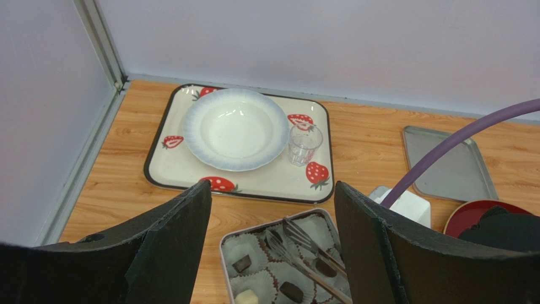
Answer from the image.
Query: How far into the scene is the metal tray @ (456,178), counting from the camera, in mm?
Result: Close to 596 mm.
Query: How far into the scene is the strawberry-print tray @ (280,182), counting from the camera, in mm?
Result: Close to 530 mm.
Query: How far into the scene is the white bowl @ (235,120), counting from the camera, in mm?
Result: Close to 581 mm.
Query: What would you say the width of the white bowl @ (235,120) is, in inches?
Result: I'd say 8.1 in.
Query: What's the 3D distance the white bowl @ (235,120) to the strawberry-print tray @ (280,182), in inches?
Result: Looks like 6.5 in.
